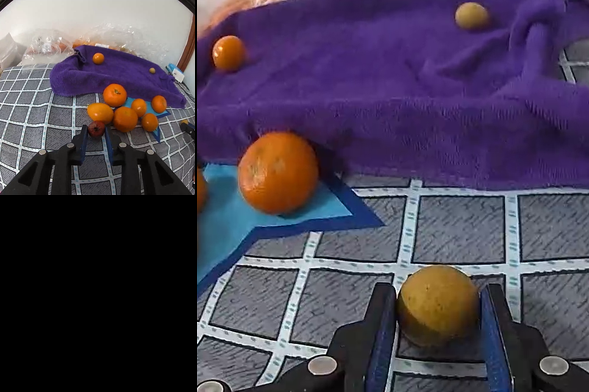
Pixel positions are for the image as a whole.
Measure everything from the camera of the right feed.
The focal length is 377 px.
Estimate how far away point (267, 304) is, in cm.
13.8
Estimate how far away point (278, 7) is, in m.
0.331
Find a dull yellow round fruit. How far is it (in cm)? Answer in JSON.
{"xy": [438, 304], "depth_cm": 11.0}
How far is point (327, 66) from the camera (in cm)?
26.4
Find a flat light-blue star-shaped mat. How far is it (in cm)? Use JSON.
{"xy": [236, 223], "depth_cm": 17.3}
